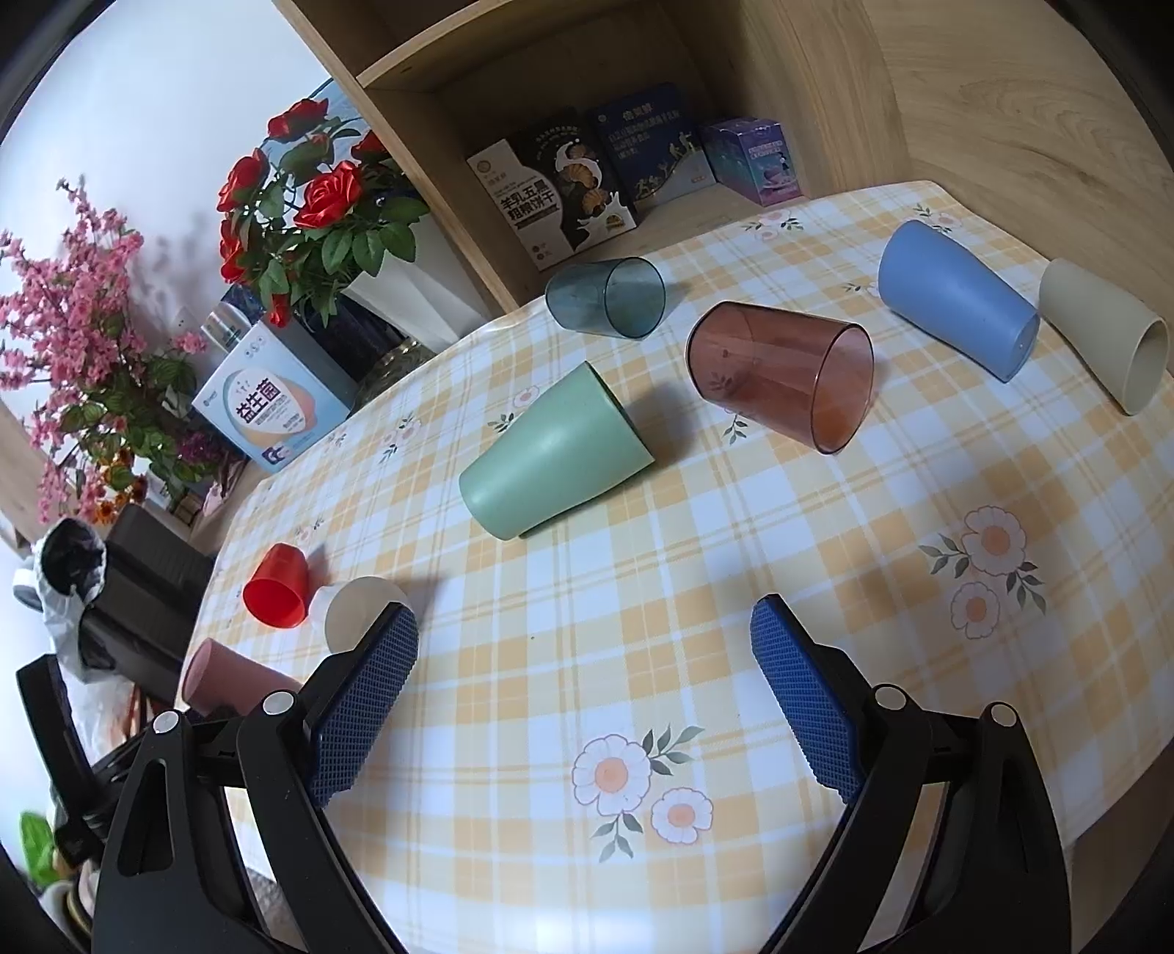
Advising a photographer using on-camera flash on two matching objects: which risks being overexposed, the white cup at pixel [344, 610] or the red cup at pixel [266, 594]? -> the white cup
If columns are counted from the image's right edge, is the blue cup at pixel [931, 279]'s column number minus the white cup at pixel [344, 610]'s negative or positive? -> negative
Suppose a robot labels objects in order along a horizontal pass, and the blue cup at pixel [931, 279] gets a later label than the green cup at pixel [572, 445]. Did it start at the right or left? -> left
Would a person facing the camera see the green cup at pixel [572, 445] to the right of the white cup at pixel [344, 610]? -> no
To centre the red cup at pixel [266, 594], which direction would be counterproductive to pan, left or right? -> right
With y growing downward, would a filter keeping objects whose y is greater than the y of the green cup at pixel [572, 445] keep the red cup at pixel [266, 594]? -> yes
